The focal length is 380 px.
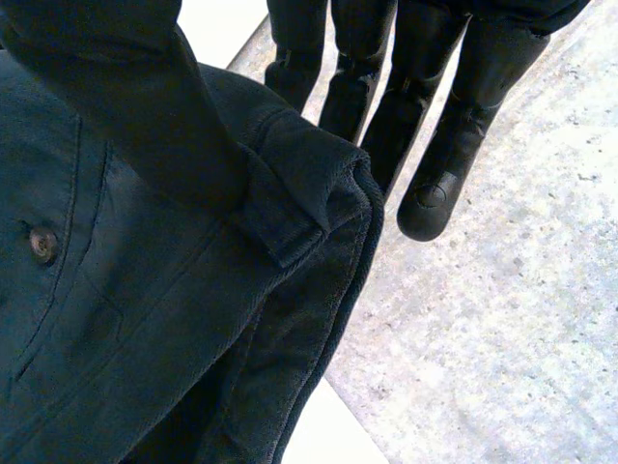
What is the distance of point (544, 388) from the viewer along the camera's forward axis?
0.585 metres

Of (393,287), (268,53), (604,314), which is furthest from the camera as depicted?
(268,53)

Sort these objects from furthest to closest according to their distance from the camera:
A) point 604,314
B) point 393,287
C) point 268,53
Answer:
point 268,53, point 393,287, point 604,314

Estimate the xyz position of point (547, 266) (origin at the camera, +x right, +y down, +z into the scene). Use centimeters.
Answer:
(38.7, 6.0, 60.3)

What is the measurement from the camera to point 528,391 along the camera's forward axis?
23.36 inches

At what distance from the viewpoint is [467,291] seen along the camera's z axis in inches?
25.62

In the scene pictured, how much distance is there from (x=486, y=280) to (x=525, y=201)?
0.482 ft

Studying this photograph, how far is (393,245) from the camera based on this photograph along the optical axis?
0.717 meters

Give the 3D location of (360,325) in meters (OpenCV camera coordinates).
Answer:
(0.105, 0.184, 0.726)

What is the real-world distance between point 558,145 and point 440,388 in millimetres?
450

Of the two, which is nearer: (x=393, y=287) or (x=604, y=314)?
(x=604, y=314)

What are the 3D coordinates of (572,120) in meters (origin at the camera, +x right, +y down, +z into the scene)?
(0.434, -0.177, 0.613)

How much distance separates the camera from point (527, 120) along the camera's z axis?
25.30 inches

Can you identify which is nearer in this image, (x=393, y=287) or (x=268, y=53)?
(x=393, y=287)

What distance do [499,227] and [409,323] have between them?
227mm

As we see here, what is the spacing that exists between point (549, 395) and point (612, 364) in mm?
98

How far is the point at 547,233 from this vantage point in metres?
0.609

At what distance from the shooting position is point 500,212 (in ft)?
2.110

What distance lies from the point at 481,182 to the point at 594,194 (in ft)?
0.539

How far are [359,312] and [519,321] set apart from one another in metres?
0.271

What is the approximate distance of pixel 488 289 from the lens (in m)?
0.637

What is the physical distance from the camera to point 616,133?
0.586 meters

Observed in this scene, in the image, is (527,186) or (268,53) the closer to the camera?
(527,186)
